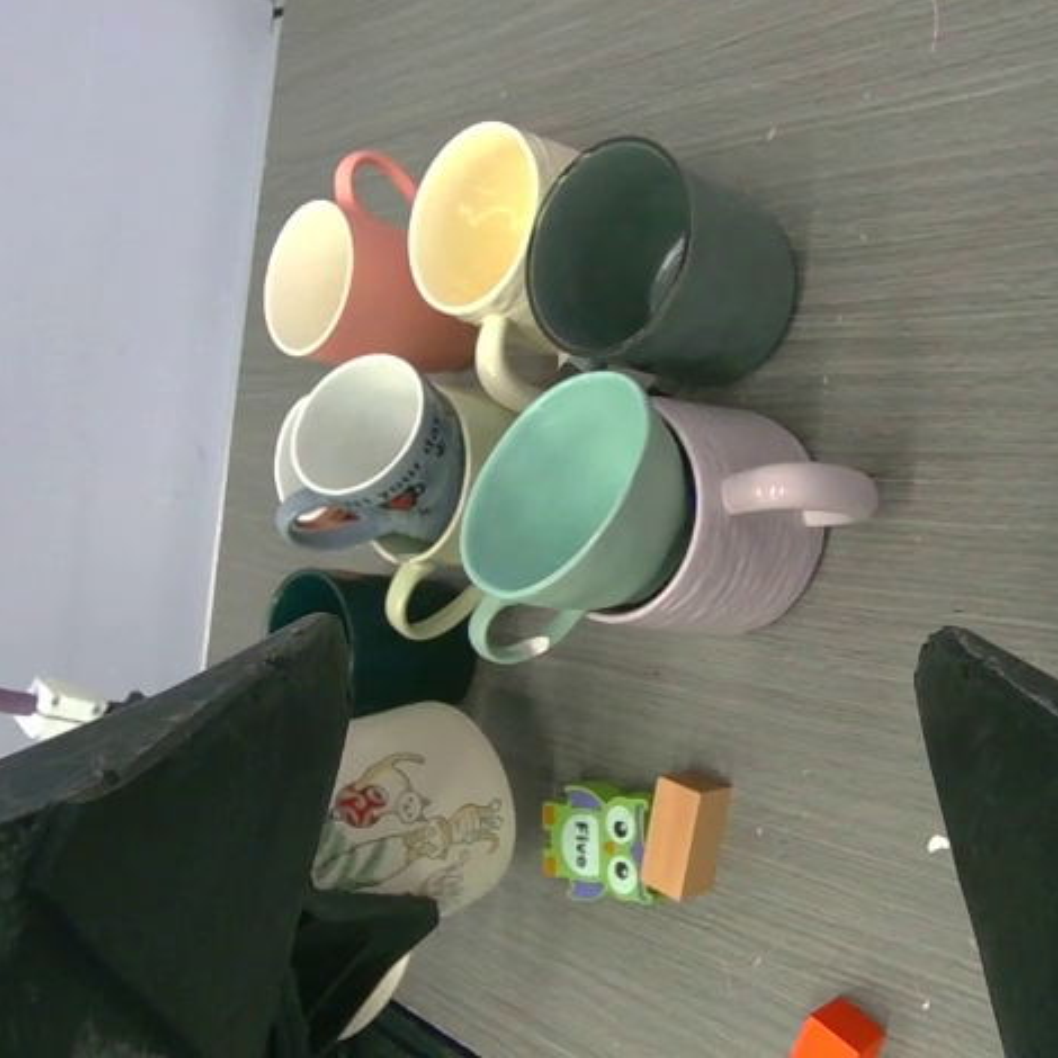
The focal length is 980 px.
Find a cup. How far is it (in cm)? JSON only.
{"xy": [347, 309], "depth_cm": 48.2}
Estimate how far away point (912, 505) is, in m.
0.396
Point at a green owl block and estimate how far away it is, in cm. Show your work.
Pixel: (593, 820)
Opposite edges: (597, 782), (597, 899)
Size in pixels = 899 - 782 = 117 px
Physical size: about 5.5 cm
Depth = focal length * physical size / size in pixels = 980 * 5.5 / 117 = 46.1 cm
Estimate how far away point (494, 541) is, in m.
0.375
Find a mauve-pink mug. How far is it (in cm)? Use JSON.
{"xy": [770, 496], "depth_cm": 35.0}
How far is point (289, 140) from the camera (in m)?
0.723
